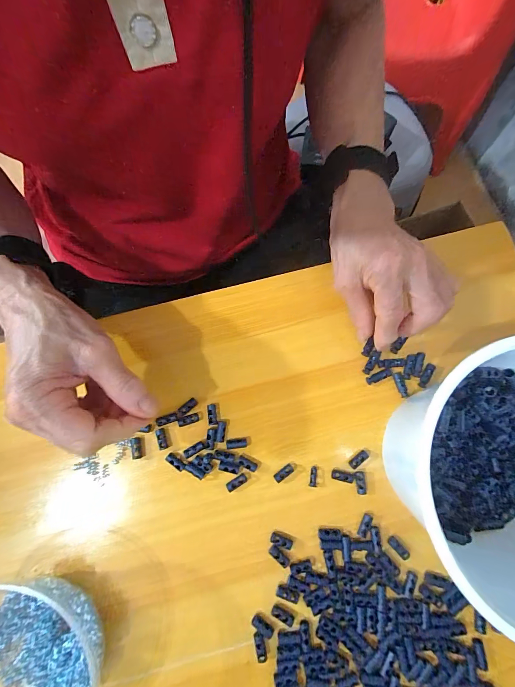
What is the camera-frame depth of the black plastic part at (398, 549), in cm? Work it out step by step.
Edges: (389, 536), (409, 558)
Actual span across the view ≈ 2.4 cm
Apparent span = √((409 − 389)² + (558 − 536)²) = 30 px
Focal length ≈ 310 px
Depth = focal length × actual span ÷ apparent span = 310 × 2.4 ÷ 30 = 24.8 cm
